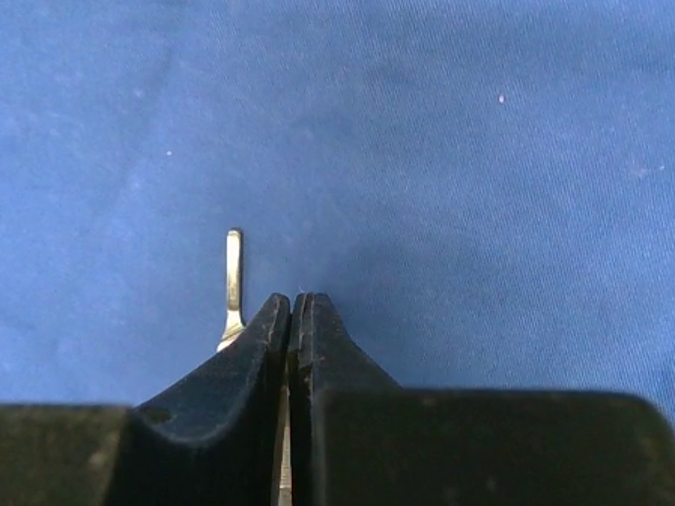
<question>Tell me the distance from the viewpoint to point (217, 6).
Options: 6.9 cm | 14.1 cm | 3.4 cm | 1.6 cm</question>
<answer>14.1 cm</answer>
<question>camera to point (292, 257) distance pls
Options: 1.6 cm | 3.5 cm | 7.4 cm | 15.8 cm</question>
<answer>15.8 cm</answer>
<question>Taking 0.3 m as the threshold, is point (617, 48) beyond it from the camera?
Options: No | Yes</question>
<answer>No</answer>
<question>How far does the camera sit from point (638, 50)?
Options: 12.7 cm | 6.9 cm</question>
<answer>12.7 cm</answer>
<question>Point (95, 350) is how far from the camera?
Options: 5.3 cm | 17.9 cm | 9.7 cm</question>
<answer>17.9 cm</answer>
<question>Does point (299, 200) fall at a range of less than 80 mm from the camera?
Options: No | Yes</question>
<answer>No</answer>
